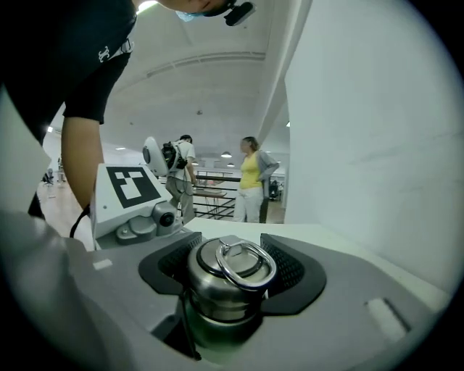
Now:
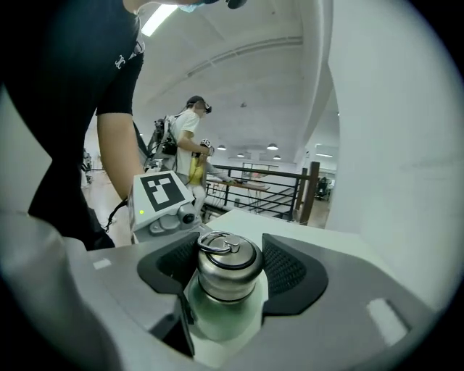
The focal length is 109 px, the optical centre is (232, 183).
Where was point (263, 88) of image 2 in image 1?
[220, 97]
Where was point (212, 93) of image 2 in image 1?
[169, 97]
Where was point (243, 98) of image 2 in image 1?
[199, 105]
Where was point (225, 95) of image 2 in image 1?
[182, 100]
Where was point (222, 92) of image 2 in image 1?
[180, 97]
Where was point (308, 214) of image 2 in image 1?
[265, 215]
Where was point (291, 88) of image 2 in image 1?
[246, 100]
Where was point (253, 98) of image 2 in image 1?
[209, 107]
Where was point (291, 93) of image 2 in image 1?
[246, 104]
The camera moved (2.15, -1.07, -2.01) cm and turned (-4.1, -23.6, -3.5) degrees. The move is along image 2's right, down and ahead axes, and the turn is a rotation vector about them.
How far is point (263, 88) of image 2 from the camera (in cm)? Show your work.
In image 1: (220, 97)
Lens distortion: too large to triangulate
Depth by eye: about 245.3 cm
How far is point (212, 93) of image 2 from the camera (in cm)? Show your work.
In image 1: (169, 97)
Lens distortion: too large to triangulate
Depth by eye: about 293.3 cm
